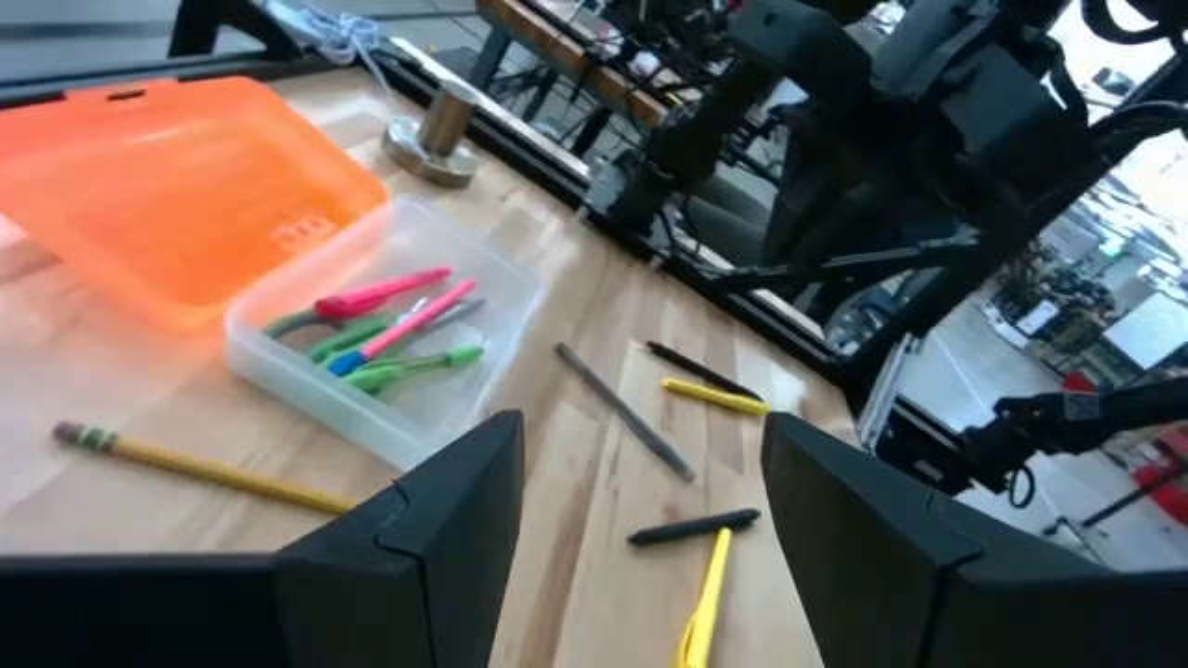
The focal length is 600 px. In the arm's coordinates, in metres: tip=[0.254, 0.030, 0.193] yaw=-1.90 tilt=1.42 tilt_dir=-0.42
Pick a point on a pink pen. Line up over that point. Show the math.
Pink pen: at (348, 305)
Going straight down, the gripper lands: below the picture
Gap right in the picture ≈ -0.093 m
Gap up in the picture ≈ 0.236 m
Picture right, in the arm's axes = (cos(yaw), sin(yaw)) = (cos(-1.90), sin(-1.90)) = (-0.323, -0.946)
Picture up, in the arm's axes = (-sin(yaw), cos(yaw)) = (0.946, -0.323)
Move = gap right × picture right + gap up × picture up = -0.093 × (-0.323, -0.946) + 0.236 × (0.946, -0.323) = (0.253, 0.012) m
New position = tip + move = (0.254, 0.030) + (0.253, 0.012) = (0.507, 0.042) m
Distance to move = √(0.253² + 0.012²) = 0.253 m
Lined up already (within 0.02 m)? 0.253 ≥ 0.02, so no
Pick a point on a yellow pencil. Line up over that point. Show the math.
Yellow pencil: at (88, 436)
Going straight down, the gripper lands: below the picture
Gap right in the picture ≈ -0.146 m
Gap up in the picture ≈ 0.103 m
Picture right, in the arm's axes = (cos(yaw), sin(yaw)) = (cos(-1.90), sin(-1.90)) = (-0.323, -0.946)
Picture up, in the arm's axes = (-sin(yaw), cos(yaw)) = (0.946, -0.323)
Move = gap right × picture right + gap up × picture up = -0.146 × (-0.323, -0.946) + 0.103 × (0.946, -0.323) = (0.145, 0.105) m
New position = tip + move = (0.254, 0.030) + (0.145, 0.105) = (0.399, 0.135) m
Distance to move = √(0.145² + 0.105²) = 0.179 m
Lined up already (within 0.02 m)? 0.179 ≥ 0.02, so no
